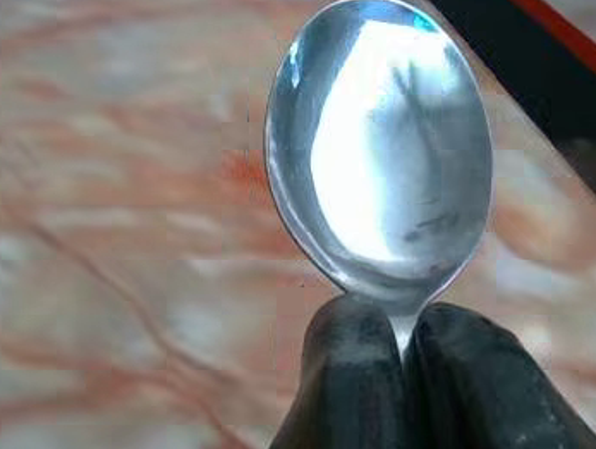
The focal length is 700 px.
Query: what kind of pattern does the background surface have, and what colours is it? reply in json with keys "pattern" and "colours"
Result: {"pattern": "marbled with veins", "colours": ["cream", "grey", "reddish-orange"]}
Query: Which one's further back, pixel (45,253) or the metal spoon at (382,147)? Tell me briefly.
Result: For pixel (45,253) versus the metal spoon at (382,147), the deeper object is pixel (45,253).
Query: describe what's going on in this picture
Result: a black two-fingered gripper is holding a shiny metal spoon, with its bowl pointing toward the top of the photo. behind it is a blurry surface with a marbled pattern in cream, grey and reddish-orange. a black strip with a red line cuts across the top right corner.
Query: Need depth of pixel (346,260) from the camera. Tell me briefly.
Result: Pixel (346,260) is at a depth of 11.4cm.
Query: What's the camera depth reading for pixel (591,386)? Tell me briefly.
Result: Along the camera's viewing axis, pixel (591,386) is 20.0cm out.
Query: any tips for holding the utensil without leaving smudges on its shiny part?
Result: hold it by the handle and keep anything from touching the bowl.
